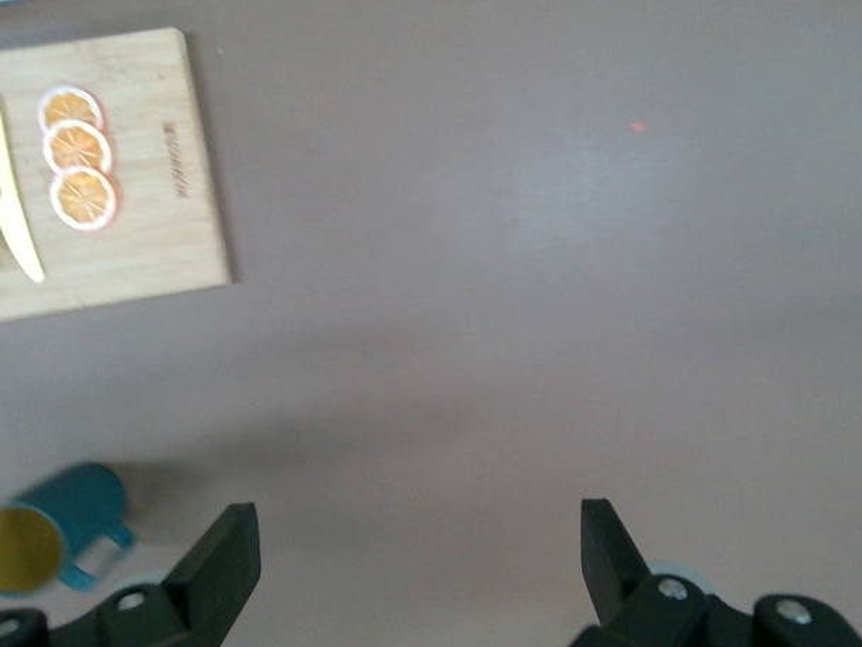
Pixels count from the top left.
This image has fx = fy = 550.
fingertips → the bamboo cutting board at 162,244 = 0.450 metres
Vertical fingertip aim correction toward the cup at 51,520 (wrist cam) = down
the cup at 51,520 sideways correction = left by 0.318 metres
